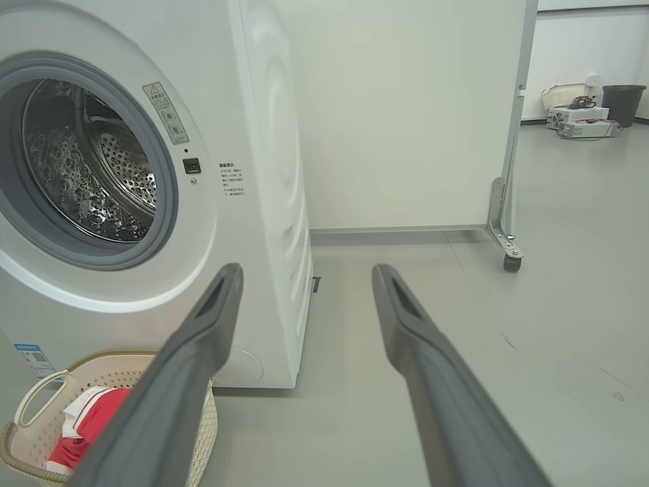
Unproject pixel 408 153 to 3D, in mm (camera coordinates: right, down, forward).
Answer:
(256, -280, 1090)

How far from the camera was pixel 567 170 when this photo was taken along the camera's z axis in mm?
1979

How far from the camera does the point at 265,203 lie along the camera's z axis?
0.493 m

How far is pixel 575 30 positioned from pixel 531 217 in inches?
112.04

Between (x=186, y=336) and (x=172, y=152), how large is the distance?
1.497ft

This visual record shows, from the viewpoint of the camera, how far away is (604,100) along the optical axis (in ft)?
10.482

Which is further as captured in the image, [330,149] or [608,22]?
[608,22]

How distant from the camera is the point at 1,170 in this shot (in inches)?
19.43

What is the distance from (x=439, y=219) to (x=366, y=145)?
355 mm

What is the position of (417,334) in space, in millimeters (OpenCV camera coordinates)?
(24, 24, 89)

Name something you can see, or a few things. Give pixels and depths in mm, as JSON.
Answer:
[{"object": "dark bin", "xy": [622, 105], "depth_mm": 3106}]

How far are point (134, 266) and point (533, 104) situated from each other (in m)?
3.878

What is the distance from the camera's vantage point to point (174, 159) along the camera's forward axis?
47.0 centimetres

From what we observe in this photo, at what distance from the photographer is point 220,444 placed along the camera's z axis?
1.882ft

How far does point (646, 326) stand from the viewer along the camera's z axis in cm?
79.2

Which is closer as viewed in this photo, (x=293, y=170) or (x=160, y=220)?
(x=160, y=220)

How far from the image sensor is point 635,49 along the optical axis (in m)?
3.163

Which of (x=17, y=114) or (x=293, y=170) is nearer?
(x=17, y=114)
